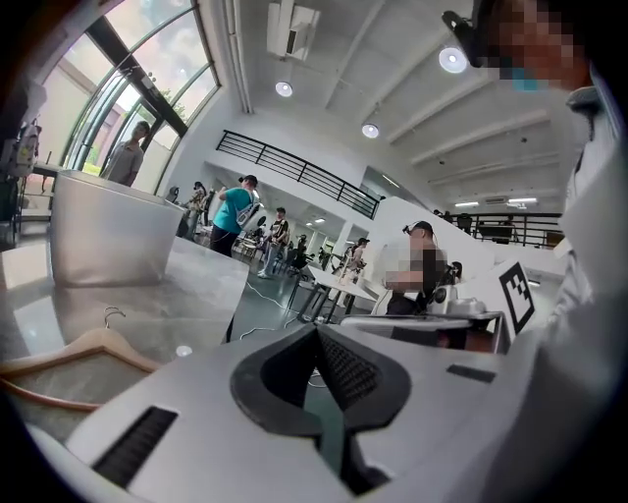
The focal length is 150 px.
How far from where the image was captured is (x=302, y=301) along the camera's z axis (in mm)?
2763

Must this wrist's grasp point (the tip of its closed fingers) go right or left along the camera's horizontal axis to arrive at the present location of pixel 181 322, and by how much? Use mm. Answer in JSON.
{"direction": "left", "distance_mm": 323}

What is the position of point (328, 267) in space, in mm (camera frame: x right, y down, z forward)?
(489, 501, 4538)

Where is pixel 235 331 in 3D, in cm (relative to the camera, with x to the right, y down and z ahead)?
(-74.3, 77.9, 124.5)

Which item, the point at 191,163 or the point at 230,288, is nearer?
the point at 230,288

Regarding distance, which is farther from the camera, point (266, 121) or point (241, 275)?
point (266, 121)

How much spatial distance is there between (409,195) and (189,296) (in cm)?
825.5

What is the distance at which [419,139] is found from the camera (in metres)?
4.147

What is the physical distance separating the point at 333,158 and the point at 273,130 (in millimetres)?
2412

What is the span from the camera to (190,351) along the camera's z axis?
0.695 ft

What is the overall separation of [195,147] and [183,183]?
1.091 meters

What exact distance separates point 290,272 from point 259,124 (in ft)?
17.688

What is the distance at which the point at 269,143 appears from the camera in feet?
14.268

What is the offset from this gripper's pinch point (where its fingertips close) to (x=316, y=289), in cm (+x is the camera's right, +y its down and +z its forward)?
(4.5, 44.6, 180.8)

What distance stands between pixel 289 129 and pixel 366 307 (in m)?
6.386

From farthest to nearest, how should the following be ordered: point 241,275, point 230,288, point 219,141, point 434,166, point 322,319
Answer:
point 434,166, point 219,141, point 322,319, point 241,275, point 230,288

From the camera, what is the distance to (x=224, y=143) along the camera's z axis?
4.000 meters

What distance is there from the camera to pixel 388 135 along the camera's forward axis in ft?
15.560

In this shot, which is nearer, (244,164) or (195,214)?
(195,214)

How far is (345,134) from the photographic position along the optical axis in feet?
15.882

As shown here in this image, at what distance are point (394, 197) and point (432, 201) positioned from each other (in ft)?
12.579

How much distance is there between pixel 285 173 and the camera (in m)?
4.688

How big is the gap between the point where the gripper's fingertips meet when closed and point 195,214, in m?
4.476

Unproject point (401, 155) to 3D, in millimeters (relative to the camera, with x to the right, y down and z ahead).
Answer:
(4076, -4378, 5453)

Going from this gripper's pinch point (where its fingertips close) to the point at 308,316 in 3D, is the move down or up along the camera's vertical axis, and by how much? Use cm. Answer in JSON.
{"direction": "down", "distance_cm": 96.7}

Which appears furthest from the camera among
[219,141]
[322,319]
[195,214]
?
[219,141]

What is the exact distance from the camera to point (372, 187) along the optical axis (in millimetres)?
7150
